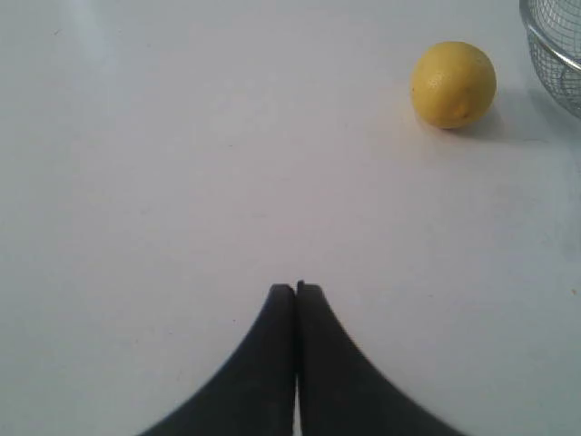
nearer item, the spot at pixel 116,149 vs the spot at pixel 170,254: spot at pixel 170,254
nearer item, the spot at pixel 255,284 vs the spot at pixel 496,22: spot at pixel 255,284
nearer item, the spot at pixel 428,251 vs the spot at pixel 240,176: spot at pixel 428,251
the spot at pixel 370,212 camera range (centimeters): 27.3
